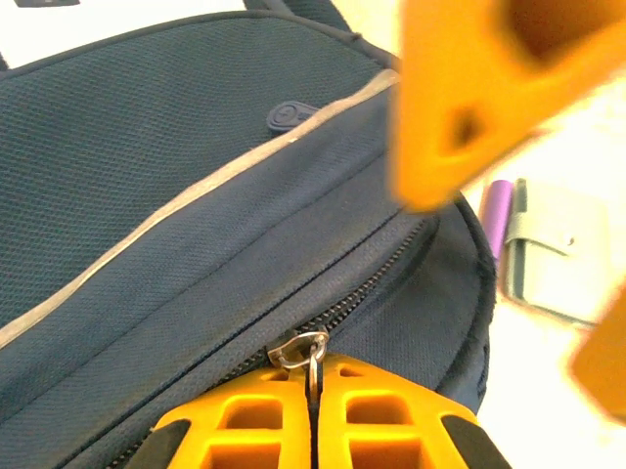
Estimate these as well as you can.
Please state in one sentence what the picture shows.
The picture shows an orange gripper at the metal zipper pull of a dark blue fabric bag on a pale surface.
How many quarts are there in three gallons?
There are 12 quarts in three gallons.
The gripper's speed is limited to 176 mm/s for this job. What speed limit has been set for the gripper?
176 mm/s.
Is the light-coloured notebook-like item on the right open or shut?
It is shut.
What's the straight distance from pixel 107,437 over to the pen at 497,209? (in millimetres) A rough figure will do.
283 mm
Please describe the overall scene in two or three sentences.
A dark blue fabric bag with a light piping strip and zippers fills much of the view, with orange gripper parts at the bottom and at the right. A metal zipper pull is positioned at the gripper fingers at the bottom. On the pale surface to the right lie a purple cylindrical object and a light-coloured notebook-like item with a strap.
